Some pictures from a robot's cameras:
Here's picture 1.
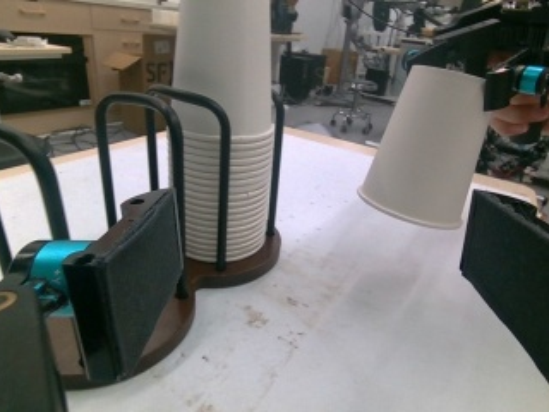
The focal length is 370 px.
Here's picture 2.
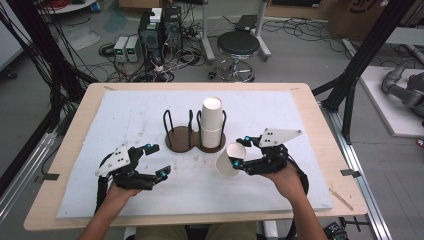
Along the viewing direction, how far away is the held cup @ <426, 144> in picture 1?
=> Its depth is about 23.5 cm.
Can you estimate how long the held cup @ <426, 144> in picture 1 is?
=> around 9.6 cm
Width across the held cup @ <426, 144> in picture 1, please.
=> I'd put it at 6.1 cm.
